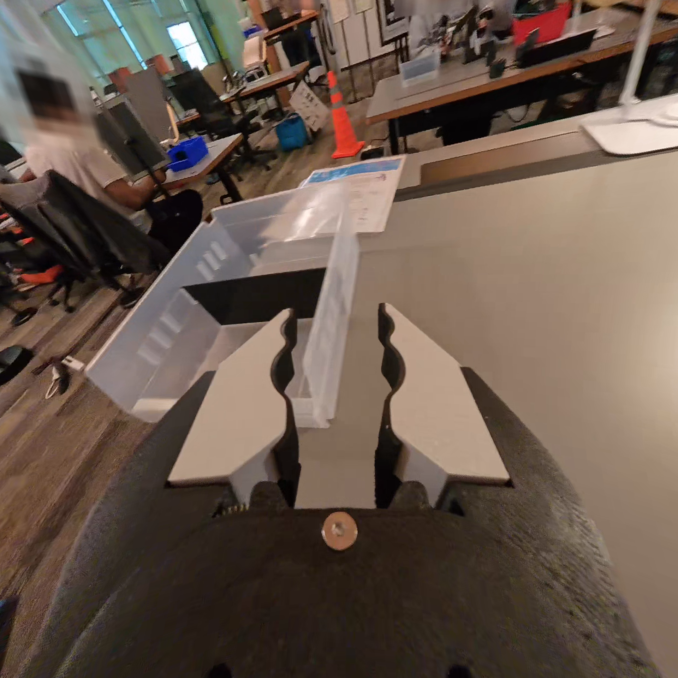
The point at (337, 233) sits 28.5 cm from the camera.
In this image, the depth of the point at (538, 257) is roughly 32.6 cm.
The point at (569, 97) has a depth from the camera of 169.4 cm.
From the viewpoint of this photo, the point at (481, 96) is 136.4 cm away.
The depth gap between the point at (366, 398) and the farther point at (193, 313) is 8.8 cm.
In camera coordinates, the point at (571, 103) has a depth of 168.4 cm.
